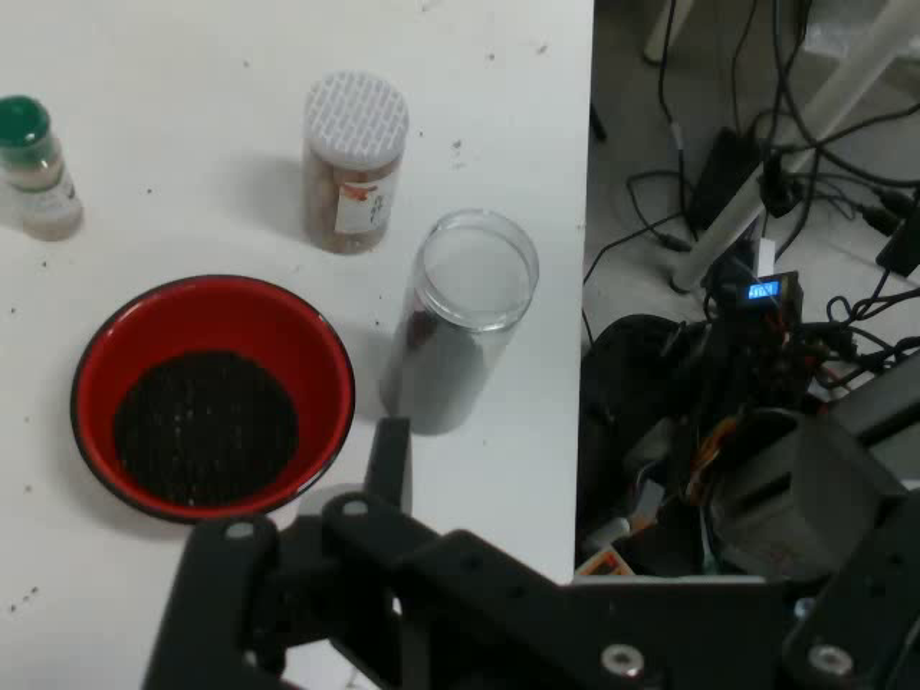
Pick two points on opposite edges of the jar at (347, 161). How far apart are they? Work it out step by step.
True size ≈ 6.0 cm
Opposite edges: (303, 160), (398, 164)
Apparent size = sqrt((398 - 303)^2 + (164 - 160)^2) = 95 px
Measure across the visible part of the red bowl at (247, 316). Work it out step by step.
True size ≈ 15.6 cm
Opposite edges: (72, 416), (353, 376)
Apparent size = sqrt((353 - 72)^2 + (416 - 376)^2) = 284 px
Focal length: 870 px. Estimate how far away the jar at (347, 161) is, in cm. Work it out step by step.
Depth = focal length * true size / apparent size = 870 * 6.0 / 95 = 54.9 cm
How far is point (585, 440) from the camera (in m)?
1.081
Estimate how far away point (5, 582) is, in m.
0.498
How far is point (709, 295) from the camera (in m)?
1.326
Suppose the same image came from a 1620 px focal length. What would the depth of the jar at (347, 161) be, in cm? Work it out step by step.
Depth = focal length * true size / apparent size = 1620 * 6.0 / 95 = 102.3 cm
